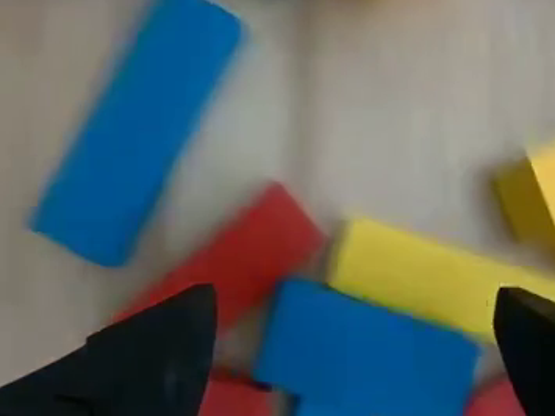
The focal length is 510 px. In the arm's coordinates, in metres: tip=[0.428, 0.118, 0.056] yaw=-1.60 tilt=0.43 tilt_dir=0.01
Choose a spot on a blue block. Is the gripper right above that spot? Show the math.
Blue block: at (369, 357)
Going straight down, the gripper lands at: (351, 288)
Offset right in the image ≈ 0.006 m
Offset up in the image ≈ -0.019 m
Image right, in the arm's axes = (cos(yaw), sin(yaw)) = (cos(-1.60), sin(-1.60)) = (-0.029, -1.000)
Image up, in the arm's axes = (-sin(yaw), cos(yaw)) = (1.000, -0.029)
Move = offset right * image right + offset up * image up = 0.006 * (-0.029, -1.000) + (-0.019) * (1.000, -0.029) = (-0.019, -0.005) m
Target = tip + move = (0.428, 0.118) + (-0.019, -0.005) = (0.409, 0.113) m
Distance to move = sqrt((-0.019)^2 + (-0.005)^2) = 0.01965 m
Lined up (within 0.02 m)? 0.01965 < 0.02, so yes
